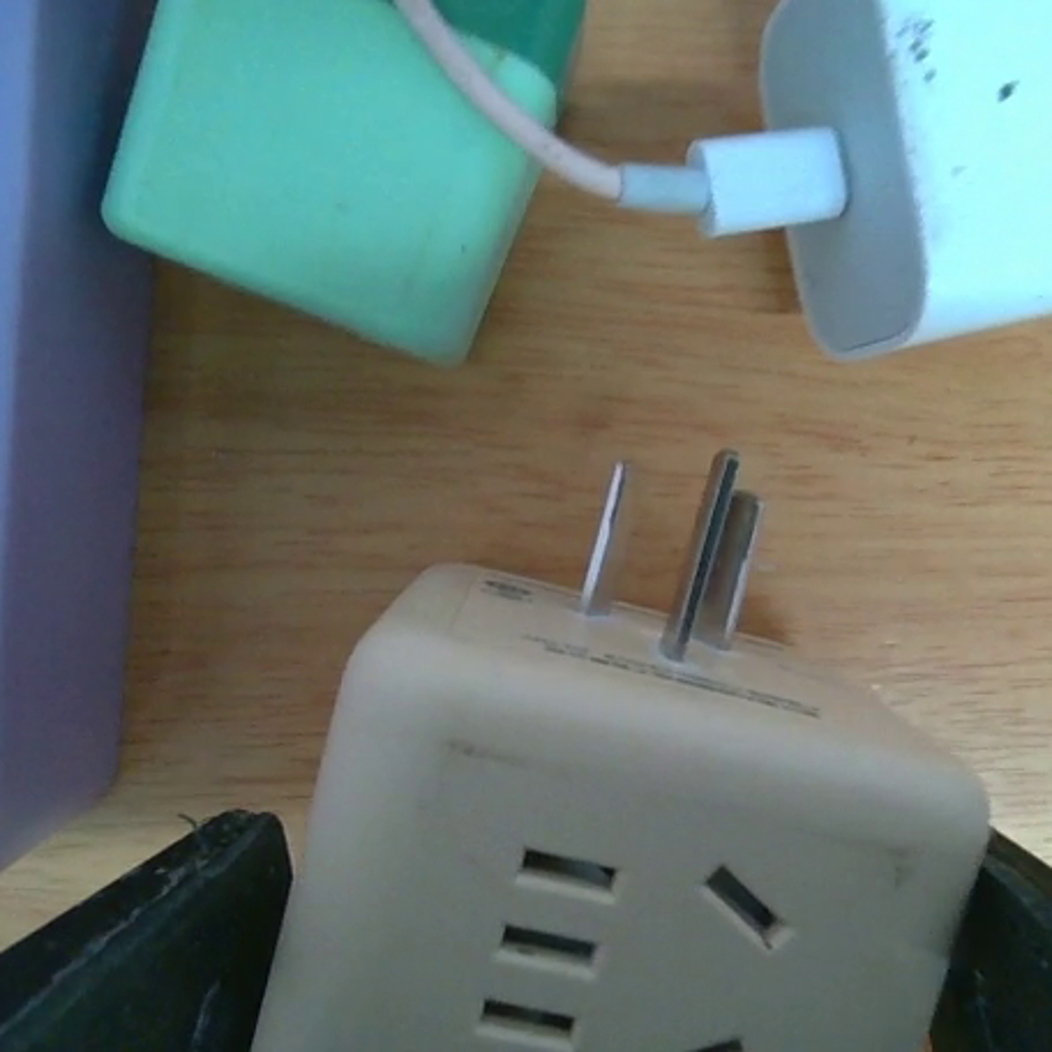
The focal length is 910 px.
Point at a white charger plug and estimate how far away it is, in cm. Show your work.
Location: (633, 859)
Edge pixels: (319, 779), (977, 779)
Size in pixels = 977 - 319 = 658 px
Physical size: about 5.5 cm
Depth = focal length * physical size / size in pixels = 910 * 5.5 / 658 = 7.6 cm
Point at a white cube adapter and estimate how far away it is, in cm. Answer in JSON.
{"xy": [1048, 151], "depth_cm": 9.3}
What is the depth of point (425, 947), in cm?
7.2
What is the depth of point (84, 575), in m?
0.11
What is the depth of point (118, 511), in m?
0.12
